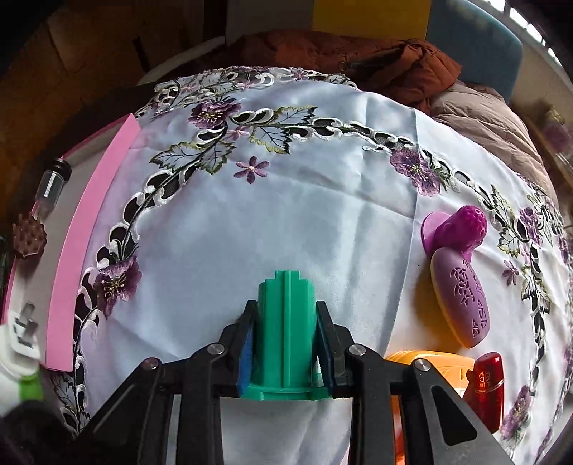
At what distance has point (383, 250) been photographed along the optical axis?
0.141 meters

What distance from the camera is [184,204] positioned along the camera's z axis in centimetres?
15.8

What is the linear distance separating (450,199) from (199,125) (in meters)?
0.271

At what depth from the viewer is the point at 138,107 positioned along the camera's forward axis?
263 mm

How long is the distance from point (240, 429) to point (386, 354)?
0.324ft

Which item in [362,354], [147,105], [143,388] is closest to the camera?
[143,388]

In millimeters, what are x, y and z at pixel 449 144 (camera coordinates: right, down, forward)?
(207, -134, 195)

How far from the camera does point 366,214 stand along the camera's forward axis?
15.3cm

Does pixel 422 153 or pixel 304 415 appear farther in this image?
pixel 422 153

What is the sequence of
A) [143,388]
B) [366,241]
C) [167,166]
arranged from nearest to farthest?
1. [143,388]
2. [366,241]
3. [167,166]

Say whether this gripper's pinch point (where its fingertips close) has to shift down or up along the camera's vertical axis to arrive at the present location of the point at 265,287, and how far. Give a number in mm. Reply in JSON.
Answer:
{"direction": "up", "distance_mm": 20}

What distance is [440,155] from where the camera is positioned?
0.184m

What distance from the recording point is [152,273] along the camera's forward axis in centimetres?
13.4

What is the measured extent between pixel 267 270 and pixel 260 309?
0.043m

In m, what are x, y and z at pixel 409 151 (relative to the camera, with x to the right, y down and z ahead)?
(0.127, -0.101, 0.182)

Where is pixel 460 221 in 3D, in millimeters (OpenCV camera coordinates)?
(123, -20, 117)

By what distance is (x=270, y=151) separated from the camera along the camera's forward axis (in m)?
0.177

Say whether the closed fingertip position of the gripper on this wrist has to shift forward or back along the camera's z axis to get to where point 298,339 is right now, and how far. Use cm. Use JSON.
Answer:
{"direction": "back", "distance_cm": 4.2}

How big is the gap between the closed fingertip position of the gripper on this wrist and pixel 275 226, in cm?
5.6

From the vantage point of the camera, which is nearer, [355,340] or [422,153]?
[355,340]

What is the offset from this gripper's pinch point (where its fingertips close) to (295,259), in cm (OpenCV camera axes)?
(0.6, -3.1, 1.0)

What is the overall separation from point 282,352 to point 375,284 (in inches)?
3.09

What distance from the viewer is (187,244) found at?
14.3cm

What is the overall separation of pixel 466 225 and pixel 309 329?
12.8 cm

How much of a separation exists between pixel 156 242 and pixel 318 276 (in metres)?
0.119

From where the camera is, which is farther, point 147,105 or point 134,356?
point 147,105

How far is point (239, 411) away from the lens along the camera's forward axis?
10.0 cm
